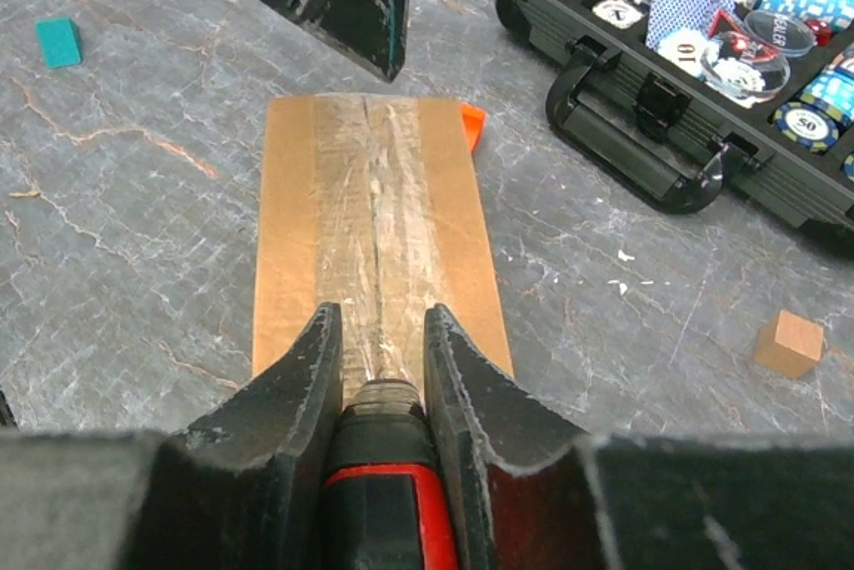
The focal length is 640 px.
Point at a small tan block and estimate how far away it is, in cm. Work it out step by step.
Position in the image: (788, 345)
Opposite edges: (779, 371), (802, 318)
Apparent size = √((802 - 779)² + (371 - 318)²) = 58 px
Real size ≈ 3.3 cm
Depth = focal length · real size / apparent size = 640 · 3.3 / 58 = 36.4 cm
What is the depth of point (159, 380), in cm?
35.2
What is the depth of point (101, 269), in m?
0.390
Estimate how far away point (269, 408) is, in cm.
8.6
